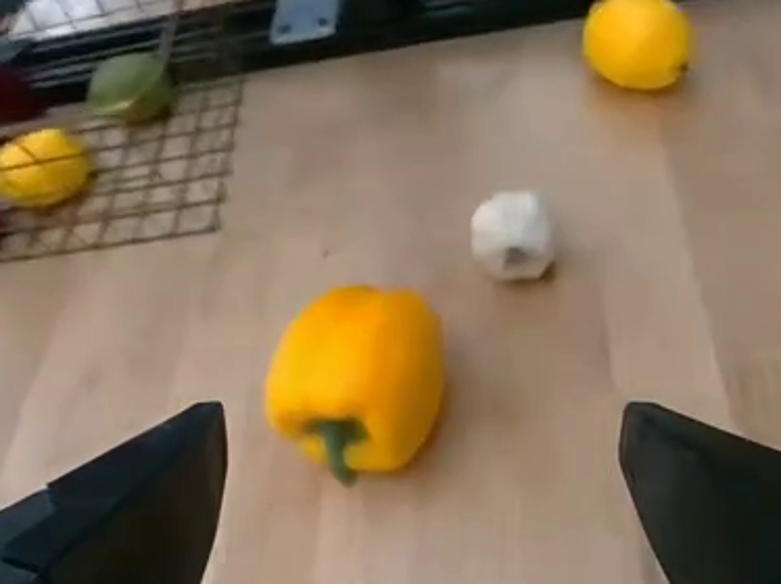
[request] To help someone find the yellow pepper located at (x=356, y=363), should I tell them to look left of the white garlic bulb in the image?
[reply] yes
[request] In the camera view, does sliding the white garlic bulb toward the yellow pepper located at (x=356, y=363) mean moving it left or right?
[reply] left
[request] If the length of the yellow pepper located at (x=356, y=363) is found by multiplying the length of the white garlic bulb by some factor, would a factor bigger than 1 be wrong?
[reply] no
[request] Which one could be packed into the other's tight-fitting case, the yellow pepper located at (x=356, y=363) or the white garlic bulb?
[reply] the white garlic bulb
